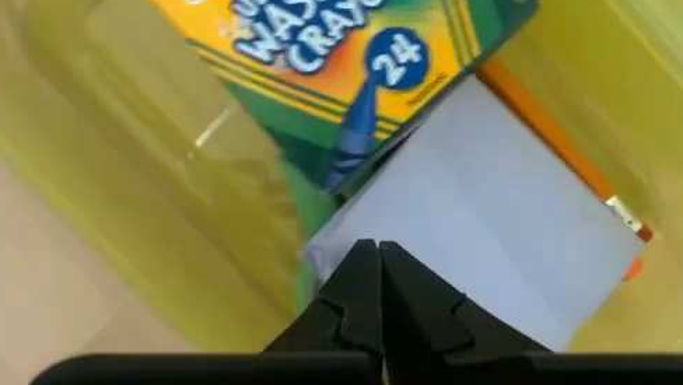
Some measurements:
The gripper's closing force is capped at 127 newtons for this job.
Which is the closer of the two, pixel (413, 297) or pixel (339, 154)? pixel (413, 297)
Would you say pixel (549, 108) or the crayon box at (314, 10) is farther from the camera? pixel (549, 108)
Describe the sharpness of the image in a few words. Slightly blurry and soft
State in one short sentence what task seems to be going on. A gripper seems to be picking or placing items in a yellow bin.
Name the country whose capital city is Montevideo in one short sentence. Montevideo is the capital of Uruguay.
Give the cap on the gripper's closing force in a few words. 127 newtons
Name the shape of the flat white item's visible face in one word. Rectangular
